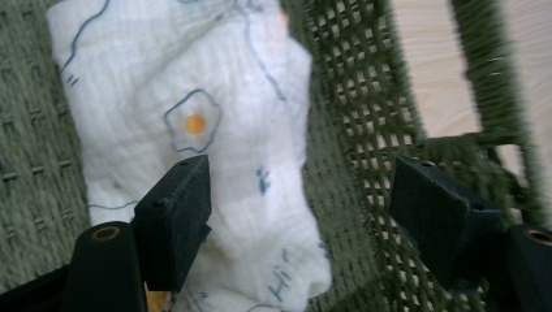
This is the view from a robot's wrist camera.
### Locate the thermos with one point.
not in this picture

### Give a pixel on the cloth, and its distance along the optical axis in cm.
[197, 130], 13.0cm

